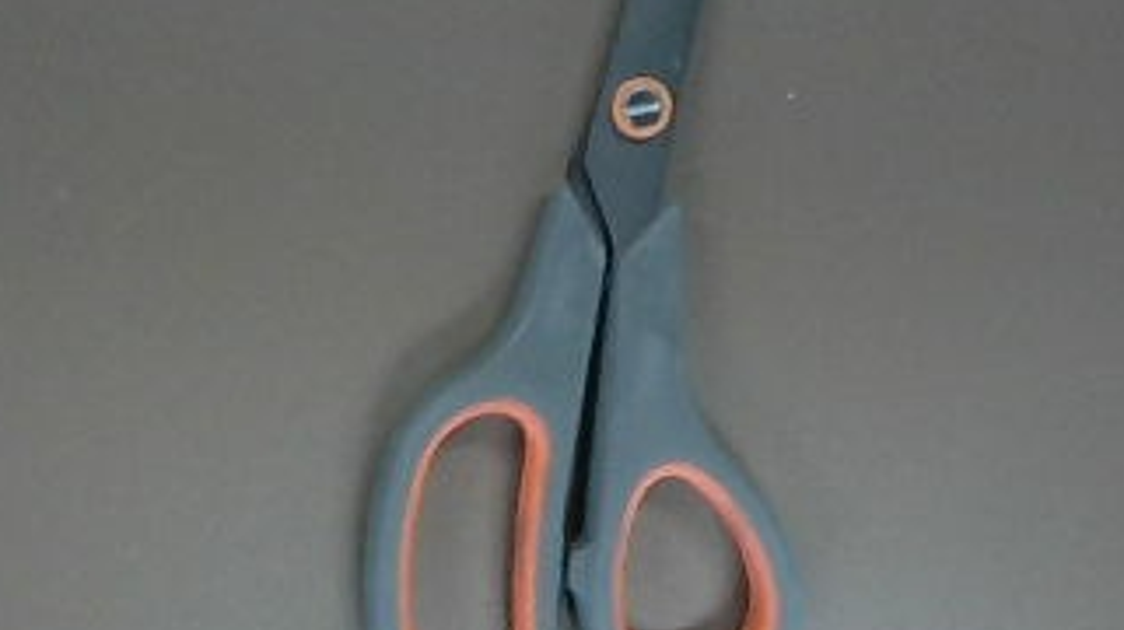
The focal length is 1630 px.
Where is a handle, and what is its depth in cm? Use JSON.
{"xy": [523, 379], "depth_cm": 28.5}
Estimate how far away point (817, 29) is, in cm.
29.6
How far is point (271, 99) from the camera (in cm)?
27.8
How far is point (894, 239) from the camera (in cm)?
30.3
